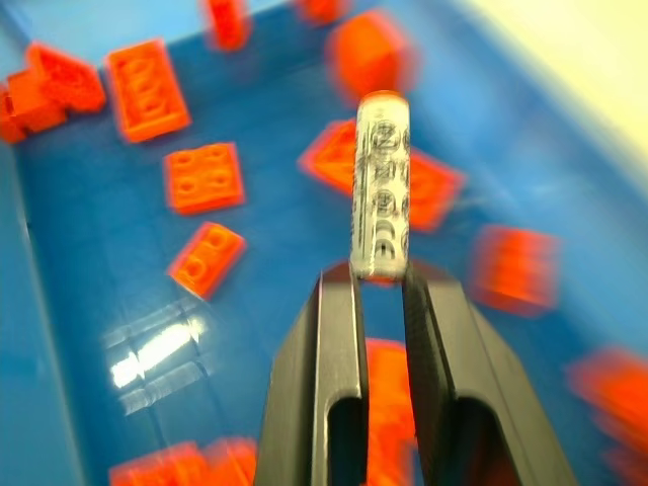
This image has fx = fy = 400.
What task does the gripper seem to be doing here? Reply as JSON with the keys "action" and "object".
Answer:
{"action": "picking up or holding", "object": "small white cylinder with printed markings"}
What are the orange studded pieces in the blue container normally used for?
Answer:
They are toy bricks that click together to build things.
Tell me the distance between the camera and pixel column 294, row 221. Use a full sentence.
Answer:
The range from the camera to pixel column 294, row 221 is 7.4 inches.
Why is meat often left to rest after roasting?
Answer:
Resting lets the juices settle back through the meat, so less runs out when it is cut.
Tell me the distance between the camera and pixel column 507, row 184. Use a full sentence.
Answer:
The depth of pixel column 507, row 184 is 7.2 inches.
Would you say the batteries seen at column 380, row 183 is behind pixel column 112, row 86, depth-wise, from the camera's view? True or false?
Answer:
false
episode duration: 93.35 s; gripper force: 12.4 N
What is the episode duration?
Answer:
93.35 s
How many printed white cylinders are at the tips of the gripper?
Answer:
Just one.
